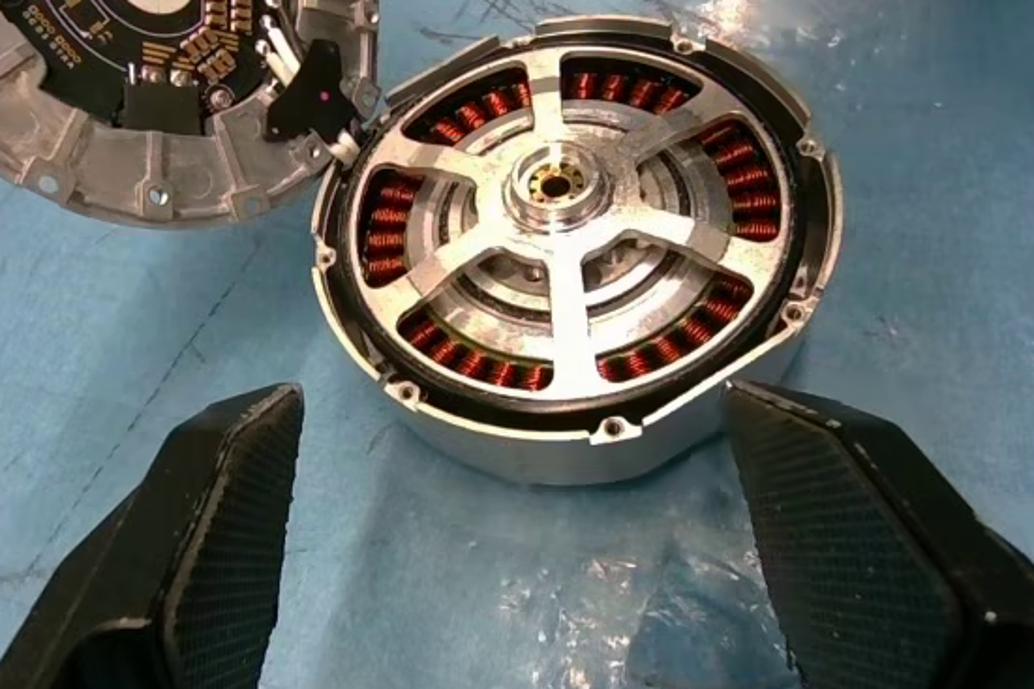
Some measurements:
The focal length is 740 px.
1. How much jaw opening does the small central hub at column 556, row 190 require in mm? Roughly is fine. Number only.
18
